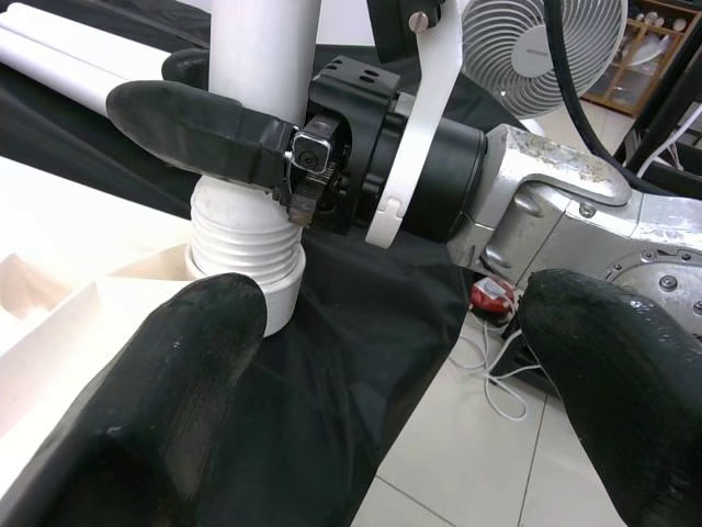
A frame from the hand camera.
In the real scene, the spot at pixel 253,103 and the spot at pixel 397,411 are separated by 0.15 m, point to point.
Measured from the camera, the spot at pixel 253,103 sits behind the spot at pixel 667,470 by 0.09 m.
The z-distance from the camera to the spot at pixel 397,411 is 0.21 m.
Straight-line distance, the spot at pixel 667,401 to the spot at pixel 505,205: 0.10 m.
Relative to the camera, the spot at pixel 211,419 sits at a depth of 0.07 m.
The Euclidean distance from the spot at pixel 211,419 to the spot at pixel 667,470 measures 0.07 m.
